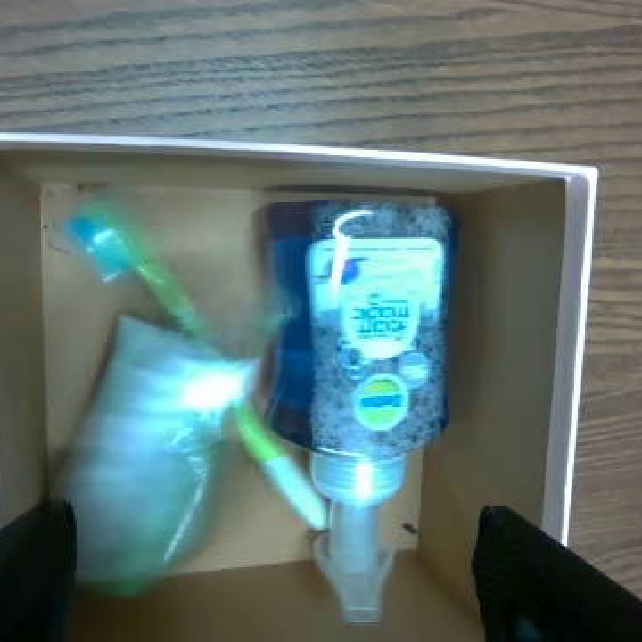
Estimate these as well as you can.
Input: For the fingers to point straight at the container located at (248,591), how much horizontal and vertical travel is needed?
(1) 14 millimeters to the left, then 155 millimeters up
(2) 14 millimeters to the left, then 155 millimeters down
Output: (2) 14 millimeters to the left, then 155 millimeters down
